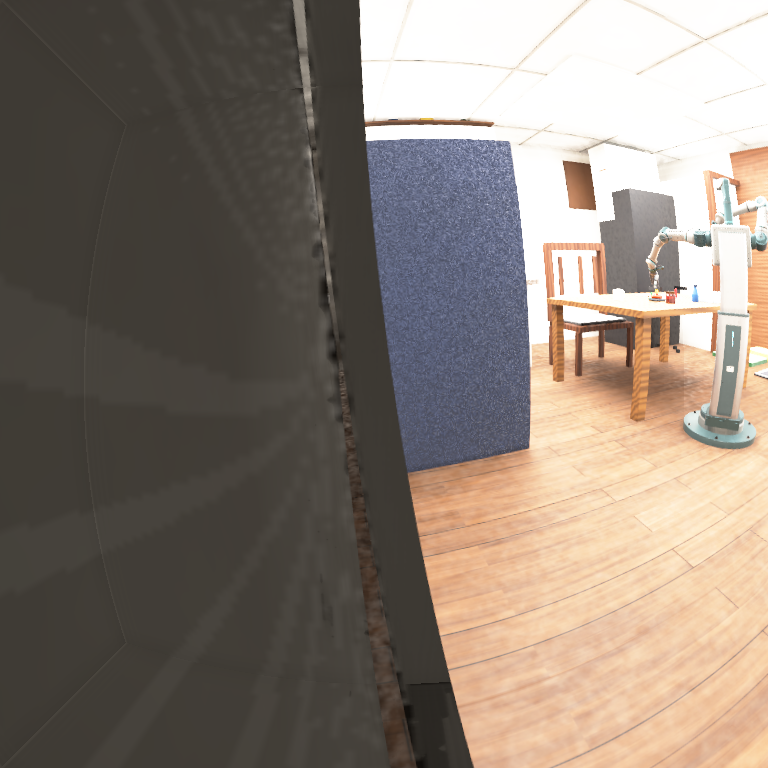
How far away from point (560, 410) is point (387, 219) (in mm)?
1806

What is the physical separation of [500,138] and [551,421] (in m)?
3.632

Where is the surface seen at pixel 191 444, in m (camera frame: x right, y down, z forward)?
(-0.068, 0.021, 0.122)

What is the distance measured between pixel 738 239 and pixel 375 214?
6.546ft

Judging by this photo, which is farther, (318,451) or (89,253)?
(318,451)

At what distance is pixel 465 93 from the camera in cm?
269.0

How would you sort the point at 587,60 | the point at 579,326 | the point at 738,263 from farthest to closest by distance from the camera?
the point at 579,326 → the point at 587,60 → the point at 738,263

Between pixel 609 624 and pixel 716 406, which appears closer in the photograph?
pixel 609 624

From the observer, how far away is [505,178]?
5.499ft

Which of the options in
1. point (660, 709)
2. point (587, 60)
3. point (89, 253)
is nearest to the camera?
point (89, 253)

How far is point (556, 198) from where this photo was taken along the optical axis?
171.23 inches

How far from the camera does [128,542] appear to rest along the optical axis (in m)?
0.071

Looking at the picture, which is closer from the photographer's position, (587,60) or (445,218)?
(445,218)

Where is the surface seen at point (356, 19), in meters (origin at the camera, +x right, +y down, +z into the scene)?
(-0.001, -0.018, 0.012)

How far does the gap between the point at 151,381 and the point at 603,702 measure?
3.802 ft

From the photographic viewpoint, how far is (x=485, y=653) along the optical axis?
88.4 centimetres

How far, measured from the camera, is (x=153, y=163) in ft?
0.329

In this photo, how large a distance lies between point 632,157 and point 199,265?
558.1cm

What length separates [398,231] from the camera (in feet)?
5.533

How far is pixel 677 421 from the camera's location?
203.6 cm

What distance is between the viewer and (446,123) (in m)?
3.325

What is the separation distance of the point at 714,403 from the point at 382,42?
3.102m

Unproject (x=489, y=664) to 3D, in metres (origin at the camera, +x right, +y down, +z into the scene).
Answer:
(0.296, 0.787, 0.843)
